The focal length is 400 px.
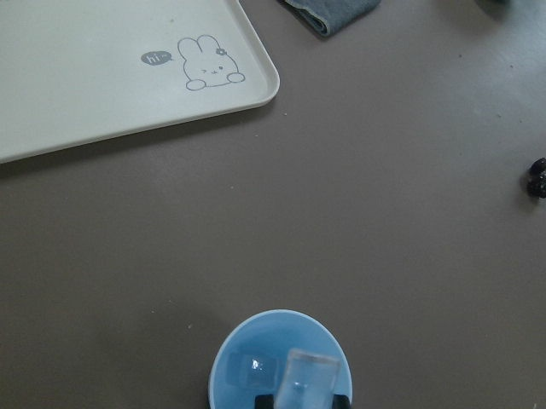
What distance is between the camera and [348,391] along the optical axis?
0.693ft

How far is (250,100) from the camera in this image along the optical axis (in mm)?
378

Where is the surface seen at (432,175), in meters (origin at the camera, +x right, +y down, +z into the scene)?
(0.162, -0.033, 0.406)

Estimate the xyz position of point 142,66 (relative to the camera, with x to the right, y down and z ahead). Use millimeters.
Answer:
(-119, -127, 359)

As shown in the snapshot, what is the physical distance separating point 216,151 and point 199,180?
33mm

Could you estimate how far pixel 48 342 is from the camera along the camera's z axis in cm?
25.4

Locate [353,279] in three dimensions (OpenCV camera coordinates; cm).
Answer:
(6.7, 6.1, 33.3)

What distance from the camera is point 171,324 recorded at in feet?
0.915

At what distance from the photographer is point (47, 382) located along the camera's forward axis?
0.245 meters

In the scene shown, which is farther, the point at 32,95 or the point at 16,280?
the point at 32,95

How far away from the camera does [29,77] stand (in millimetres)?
324

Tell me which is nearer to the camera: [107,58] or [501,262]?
[107,58]

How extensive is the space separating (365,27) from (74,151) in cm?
35.7

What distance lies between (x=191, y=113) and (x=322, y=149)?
0.415 feet

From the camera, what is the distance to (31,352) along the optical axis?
249 mm

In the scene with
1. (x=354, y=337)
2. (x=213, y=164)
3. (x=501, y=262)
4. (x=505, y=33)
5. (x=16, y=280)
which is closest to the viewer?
(x=16, y=280)

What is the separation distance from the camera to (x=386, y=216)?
36.9 cm

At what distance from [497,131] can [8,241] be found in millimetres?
497

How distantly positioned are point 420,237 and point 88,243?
0.283 metres

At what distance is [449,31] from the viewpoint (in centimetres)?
52.1

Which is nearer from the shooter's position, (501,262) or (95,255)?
(95,255)

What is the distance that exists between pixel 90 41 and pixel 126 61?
37 mm

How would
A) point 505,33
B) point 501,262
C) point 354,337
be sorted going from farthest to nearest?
point 505,33, point 501,262, point 354,337
